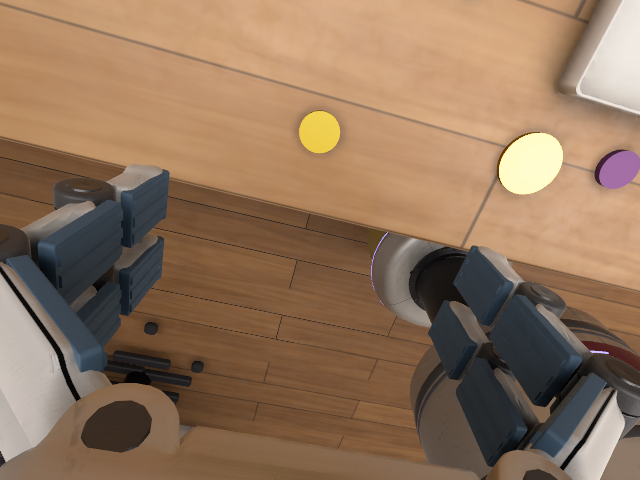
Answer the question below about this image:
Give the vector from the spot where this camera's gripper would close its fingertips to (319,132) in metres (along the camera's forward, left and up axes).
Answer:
(0.236, -0.002, 0.124)

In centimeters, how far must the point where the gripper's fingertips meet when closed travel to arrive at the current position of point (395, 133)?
28.8

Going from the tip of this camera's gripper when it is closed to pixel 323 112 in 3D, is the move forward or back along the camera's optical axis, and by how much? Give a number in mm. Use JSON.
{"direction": "forward", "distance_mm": 227}

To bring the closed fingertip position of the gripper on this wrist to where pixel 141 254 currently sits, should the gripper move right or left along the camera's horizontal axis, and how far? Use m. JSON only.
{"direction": "left", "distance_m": 0.062}

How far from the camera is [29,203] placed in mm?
1212

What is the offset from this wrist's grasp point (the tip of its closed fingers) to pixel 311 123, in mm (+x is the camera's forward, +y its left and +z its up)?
(231, 6, 132)

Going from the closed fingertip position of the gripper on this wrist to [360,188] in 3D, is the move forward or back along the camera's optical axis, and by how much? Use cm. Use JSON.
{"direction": "forward", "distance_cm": 27.2}

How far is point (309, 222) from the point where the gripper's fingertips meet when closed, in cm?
110.6

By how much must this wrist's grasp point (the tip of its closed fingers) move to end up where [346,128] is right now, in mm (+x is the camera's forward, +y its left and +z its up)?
(242, -32, 130)

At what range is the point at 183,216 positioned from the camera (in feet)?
4.06

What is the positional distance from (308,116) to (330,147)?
1.57 inches

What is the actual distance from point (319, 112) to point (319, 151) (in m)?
0.04

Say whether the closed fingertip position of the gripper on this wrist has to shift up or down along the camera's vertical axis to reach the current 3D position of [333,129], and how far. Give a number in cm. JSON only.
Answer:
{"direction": "up", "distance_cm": 12.7}

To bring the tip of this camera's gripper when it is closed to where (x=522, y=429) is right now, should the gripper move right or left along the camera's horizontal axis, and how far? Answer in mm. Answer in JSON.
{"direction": "right", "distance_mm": 61}

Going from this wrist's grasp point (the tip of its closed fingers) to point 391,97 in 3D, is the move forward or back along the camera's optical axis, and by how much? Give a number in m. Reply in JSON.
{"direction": "forward", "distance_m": 0.228}

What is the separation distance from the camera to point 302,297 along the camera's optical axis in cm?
139.2

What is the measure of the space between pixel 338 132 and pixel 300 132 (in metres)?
0.04

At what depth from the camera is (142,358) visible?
1.42 metres

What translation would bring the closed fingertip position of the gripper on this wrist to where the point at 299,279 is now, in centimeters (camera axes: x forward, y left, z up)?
(120.7, 7.5, -14.1)

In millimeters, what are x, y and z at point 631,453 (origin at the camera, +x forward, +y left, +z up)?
(329, -286, -196)
